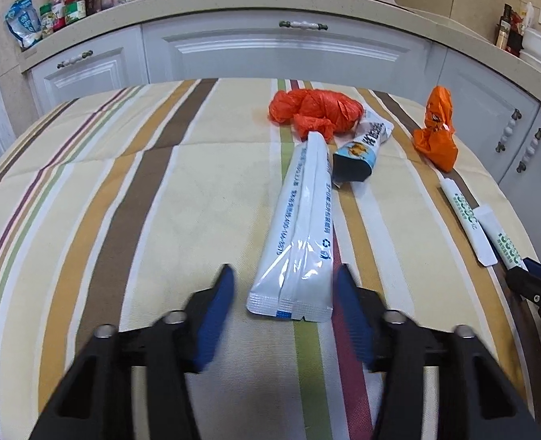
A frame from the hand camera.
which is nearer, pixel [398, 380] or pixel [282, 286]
pixel [398, 380]
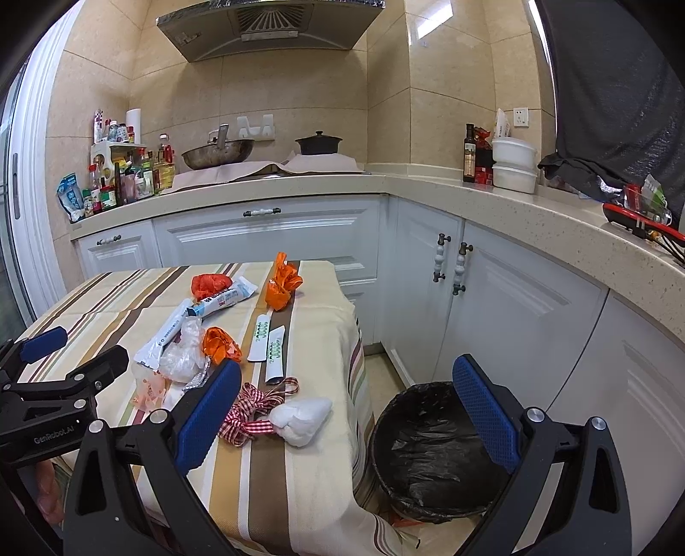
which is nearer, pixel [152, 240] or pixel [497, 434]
pixel [497, 434]
